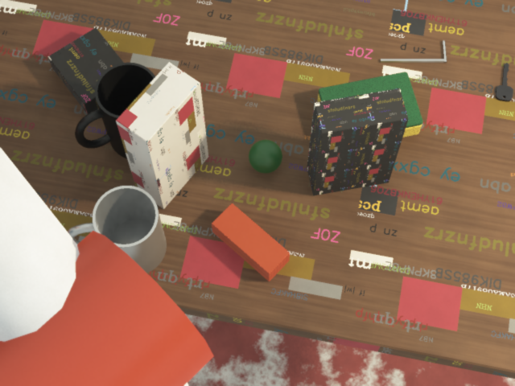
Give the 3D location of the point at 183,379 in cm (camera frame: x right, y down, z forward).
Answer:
(-4.4, 11.1, 57.5)

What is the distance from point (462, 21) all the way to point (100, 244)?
0.79 meters

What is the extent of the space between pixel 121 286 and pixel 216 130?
2.099 ft

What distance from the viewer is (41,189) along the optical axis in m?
1.15

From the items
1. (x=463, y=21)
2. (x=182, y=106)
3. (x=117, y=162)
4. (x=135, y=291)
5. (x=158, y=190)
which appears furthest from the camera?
(x=463, y=21)

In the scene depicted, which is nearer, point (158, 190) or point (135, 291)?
point (135, 291)

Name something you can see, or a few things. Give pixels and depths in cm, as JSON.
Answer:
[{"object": "ball", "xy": [265, 156], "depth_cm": 112.1}, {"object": "block", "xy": [250, 242], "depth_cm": 108.9}]

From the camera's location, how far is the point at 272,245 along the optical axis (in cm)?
108.8

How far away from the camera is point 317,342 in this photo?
6.568ft

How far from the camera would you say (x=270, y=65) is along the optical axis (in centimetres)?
121.1

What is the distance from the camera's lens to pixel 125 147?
1.03 meters

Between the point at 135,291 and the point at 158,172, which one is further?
the point at 158,172

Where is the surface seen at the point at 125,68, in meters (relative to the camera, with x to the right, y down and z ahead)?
(-0.150, -0.141, 1.094)

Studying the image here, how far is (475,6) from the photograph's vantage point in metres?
1.24

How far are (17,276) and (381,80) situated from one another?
709mm

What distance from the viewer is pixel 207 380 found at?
6.468ft

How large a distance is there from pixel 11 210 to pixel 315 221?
0.62 metres

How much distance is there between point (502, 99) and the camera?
3.897 feet
